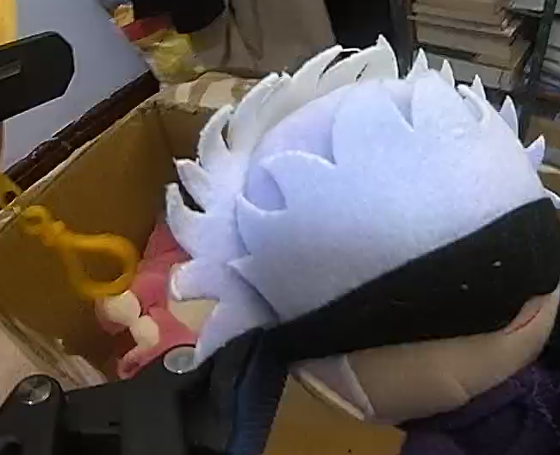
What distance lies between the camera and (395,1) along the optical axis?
36.81 inches

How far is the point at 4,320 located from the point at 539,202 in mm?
206

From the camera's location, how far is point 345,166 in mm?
80

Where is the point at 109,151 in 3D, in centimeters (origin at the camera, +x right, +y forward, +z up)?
(-8.8, 26.2, 3.5)

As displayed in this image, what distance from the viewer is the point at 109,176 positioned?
0.872 ft

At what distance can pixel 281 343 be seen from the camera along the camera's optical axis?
8.6 cm

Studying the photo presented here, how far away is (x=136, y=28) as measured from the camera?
1.020 m

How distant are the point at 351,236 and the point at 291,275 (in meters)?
0.011

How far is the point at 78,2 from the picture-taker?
1.054 meters

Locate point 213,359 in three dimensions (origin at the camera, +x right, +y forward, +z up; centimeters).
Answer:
(-1.2, 9.0, -2.3)

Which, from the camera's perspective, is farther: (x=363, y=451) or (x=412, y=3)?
(x=412, y=3)

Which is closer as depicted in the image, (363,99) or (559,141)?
(363,99)

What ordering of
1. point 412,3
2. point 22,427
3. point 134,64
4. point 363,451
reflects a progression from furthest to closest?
point 134,64 > point 412,3 > point 363,451 > point 22,427

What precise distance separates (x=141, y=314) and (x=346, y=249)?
18.4cm

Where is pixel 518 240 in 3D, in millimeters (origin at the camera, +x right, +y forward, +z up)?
(38, 80, -3)

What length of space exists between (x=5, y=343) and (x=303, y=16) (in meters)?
0.843

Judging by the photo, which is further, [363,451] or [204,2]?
[204,2]

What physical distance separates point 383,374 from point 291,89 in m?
0.052

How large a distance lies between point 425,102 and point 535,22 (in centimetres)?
91.9

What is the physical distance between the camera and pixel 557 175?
0.179 meters

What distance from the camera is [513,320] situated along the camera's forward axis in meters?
0.081

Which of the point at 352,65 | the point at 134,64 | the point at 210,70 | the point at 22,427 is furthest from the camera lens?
the point at 134,64

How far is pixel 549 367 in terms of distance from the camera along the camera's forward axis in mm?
89
